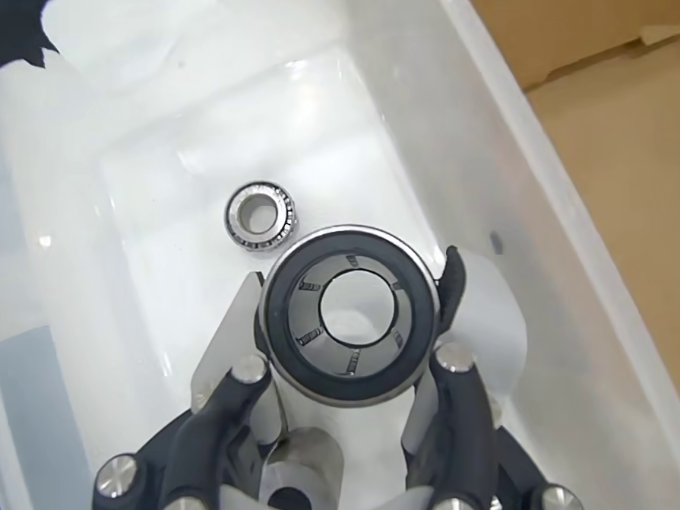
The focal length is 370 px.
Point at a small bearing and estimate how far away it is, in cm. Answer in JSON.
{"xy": [261, 213], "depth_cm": 19.7}
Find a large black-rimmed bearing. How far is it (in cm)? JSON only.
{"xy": [349, 323], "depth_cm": 18.4}
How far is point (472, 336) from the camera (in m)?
0.093
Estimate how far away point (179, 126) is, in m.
0.217
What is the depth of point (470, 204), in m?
0.148
